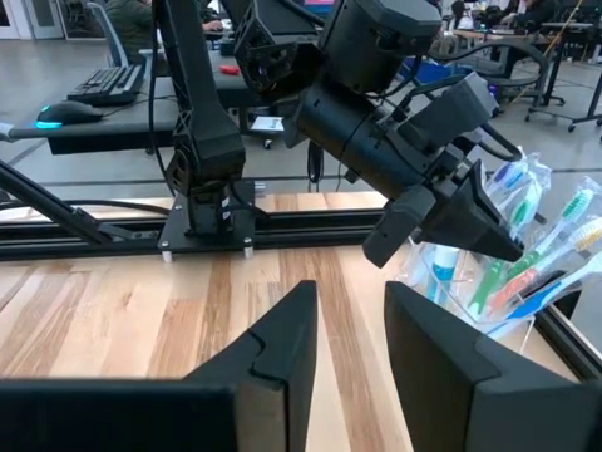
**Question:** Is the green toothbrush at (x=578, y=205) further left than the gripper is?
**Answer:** Nope.

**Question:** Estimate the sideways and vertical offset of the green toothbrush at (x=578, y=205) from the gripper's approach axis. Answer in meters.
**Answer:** 0.197 meters right / 0.040 meters down.

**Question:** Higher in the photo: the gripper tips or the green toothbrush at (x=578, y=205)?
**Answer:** The green toothbrush at (x=578, y=205).

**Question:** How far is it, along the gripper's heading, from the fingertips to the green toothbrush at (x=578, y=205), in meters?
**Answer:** 0.208 meters.

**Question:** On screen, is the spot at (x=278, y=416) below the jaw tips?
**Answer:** Yep.

